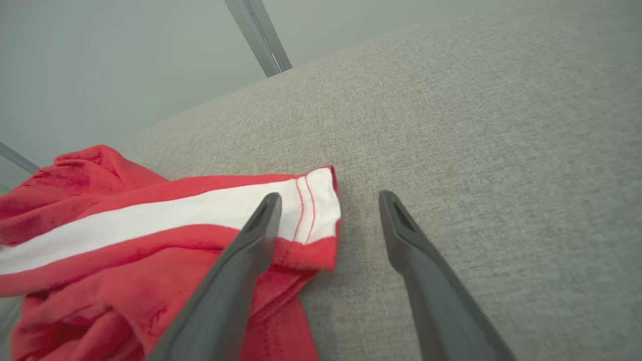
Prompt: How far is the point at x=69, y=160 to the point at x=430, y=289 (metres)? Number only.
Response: 0.293

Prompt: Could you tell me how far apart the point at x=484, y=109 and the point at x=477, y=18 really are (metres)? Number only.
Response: 0.148

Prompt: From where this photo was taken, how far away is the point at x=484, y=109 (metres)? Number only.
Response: 0.150

